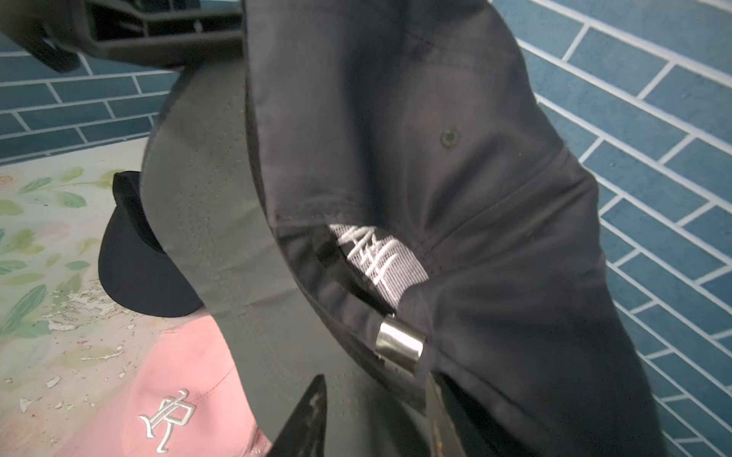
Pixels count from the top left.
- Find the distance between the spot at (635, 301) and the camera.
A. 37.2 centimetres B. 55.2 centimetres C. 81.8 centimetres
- A.
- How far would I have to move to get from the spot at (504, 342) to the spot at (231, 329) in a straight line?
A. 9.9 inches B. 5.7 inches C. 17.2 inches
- B.
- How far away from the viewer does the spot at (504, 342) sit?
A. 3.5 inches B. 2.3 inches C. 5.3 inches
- A.
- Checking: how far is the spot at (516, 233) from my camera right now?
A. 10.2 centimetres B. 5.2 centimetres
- A.
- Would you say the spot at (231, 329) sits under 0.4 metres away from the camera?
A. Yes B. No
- A.
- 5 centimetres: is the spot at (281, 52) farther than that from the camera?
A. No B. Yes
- B.
